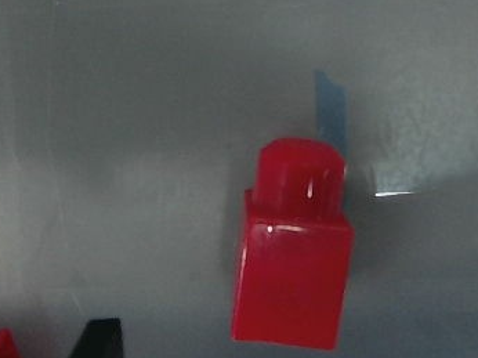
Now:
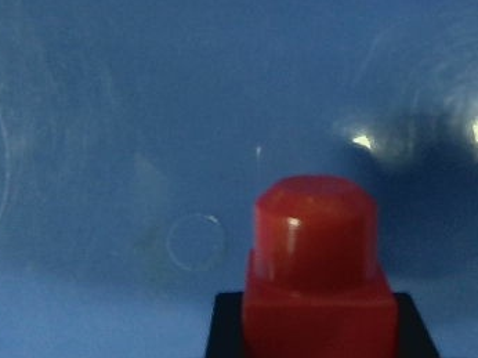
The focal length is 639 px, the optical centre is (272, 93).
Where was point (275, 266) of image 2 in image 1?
moved
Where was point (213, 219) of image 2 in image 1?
out of view
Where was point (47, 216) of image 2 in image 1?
out of view
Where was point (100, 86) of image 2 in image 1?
out of view
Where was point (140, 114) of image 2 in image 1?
out of view
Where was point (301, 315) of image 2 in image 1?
moved
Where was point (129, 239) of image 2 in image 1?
out of view
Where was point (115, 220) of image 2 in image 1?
out of view
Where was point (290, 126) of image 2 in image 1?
out of view
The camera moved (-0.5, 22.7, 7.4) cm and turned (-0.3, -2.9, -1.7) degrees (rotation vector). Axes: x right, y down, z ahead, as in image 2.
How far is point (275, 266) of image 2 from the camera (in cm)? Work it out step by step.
Same point in image 1: it moved, so can't triangulate
Depth ≈ 13.7 cm
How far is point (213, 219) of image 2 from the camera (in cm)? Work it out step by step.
Same point in image 1: out of view, so can't triangulate
Depth ≈ 17.2 cm
